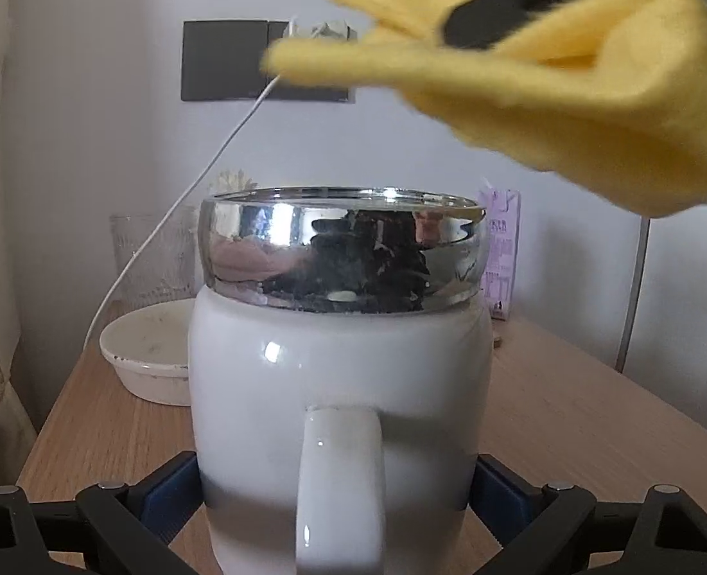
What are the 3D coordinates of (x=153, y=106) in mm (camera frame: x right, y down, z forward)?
(-191, -181, 417)

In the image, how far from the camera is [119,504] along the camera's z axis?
0.080 meters

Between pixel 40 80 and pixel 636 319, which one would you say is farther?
pixel 636 319

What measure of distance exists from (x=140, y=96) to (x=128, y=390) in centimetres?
30.2

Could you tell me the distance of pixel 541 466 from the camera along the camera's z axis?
0.190 meters

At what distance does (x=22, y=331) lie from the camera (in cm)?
40.7

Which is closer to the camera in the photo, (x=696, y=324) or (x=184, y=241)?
(x=184, y=241)

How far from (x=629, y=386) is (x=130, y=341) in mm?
330

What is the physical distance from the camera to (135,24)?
1.276ft

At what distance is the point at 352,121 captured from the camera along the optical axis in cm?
49.5

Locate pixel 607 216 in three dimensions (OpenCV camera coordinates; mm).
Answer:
(387, -118, 663)

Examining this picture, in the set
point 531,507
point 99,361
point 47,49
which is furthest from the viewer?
point 47,49

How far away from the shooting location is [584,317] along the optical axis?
0.690 m

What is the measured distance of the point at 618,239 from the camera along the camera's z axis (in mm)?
682

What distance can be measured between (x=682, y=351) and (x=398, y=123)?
503 millimetres

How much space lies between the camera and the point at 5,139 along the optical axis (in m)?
0.362

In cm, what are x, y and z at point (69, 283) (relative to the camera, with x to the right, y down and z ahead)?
(-28.1, -1.2, 42.0)

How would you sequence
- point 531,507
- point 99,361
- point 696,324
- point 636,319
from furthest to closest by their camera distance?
point 636,319, point 696,324, point 99,361, point 531,507

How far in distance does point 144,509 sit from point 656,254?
736mm

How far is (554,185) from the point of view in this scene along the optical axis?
612 millimetres

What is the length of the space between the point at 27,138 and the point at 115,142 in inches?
3.65

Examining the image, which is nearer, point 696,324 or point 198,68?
point 198,68

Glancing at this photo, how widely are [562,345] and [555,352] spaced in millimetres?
23
